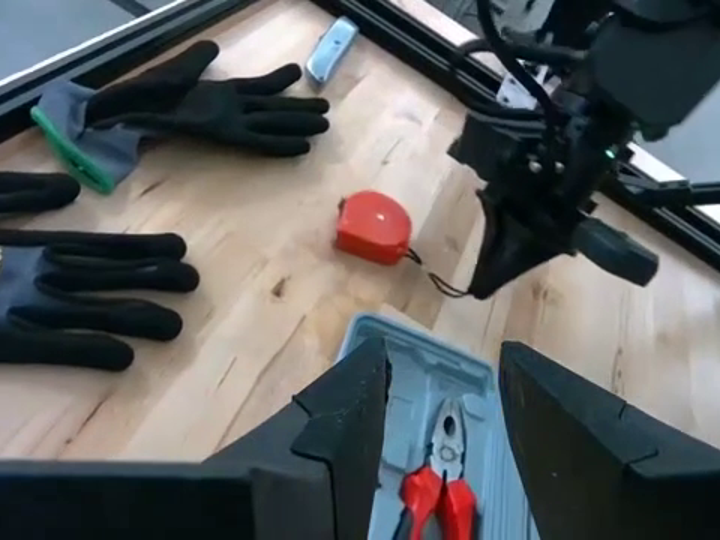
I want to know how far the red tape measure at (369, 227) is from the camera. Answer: About 15in from the camera.
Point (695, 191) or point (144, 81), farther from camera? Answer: Point (695, 191) is further away.
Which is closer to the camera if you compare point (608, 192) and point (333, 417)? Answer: That would be point (333, 417).
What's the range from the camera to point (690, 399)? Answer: It's roughly 17in from the lens.
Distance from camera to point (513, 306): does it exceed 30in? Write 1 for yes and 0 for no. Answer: 0
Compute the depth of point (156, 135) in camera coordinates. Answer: Point (156, 135) sits about 14in away.
